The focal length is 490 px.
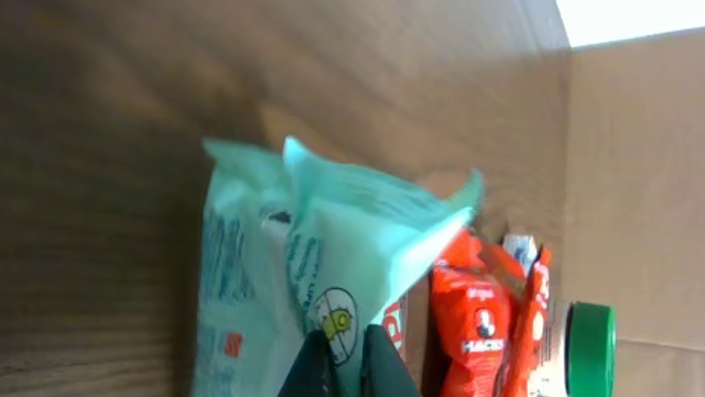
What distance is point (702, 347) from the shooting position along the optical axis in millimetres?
589

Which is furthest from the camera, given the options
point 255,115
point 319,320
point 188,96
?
point 255,115

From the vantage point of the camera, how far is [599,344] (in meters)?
0.311

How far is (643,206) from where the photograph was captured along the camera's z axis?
650 mm

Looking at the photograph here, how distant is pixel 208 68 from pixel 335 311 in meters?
0.093

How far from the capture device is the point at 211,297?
0.421ft

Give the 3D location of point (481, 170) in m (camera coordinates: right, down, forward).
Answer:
(0.096, -0.021, 0.370)

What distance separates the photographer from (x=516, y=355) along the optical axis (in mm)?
279

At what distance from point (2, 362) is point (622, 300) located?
0.691m

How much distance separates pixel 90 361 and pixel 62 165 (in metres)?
0.047

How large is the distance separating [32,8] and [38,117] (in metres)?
0.024

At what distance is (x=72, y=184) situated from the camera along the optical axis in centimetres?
11.2

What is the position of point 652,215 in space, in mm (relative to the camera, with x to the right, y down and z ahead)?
(387, 22, 643)

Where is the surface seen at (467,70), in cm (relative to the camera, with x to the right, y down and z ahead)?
(8.0, -8.9, 34.4)

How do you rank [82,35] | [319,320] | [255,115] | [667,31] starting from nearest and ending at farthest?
[319,320]
[82,35]
[255,115]
[667,31]

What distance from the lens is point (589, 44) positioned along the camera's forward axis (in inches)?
28.54

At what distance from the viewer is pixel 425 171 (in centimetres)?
28.2

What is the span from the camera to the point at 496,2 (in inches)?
15.99

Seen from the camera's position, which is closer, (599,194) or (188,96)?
(188,96)

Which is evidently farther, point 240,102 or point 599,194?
point 599,194

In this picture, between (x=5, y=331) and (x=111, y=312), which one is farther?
(x=111, y=312)

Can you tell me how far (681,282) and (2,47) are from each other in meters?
0.713

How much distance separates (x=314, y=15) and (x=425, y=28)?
0.110 metres
